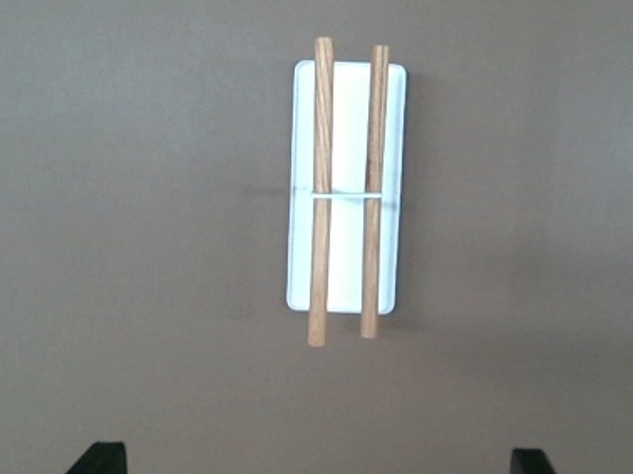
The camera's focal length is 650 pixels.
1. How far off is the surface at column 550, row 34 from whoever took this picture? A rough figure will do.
61 centimeters.
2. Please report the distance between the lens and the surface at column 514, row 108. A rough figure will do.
62 centimeters.
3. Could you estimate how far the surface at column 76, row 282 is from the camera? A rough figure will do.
66 centimeters.
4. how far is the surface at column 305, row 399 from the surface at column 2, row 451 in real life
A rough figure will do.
32 centimeters.
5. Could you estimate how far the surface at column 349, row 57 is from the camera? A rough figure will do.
62 centimeters.
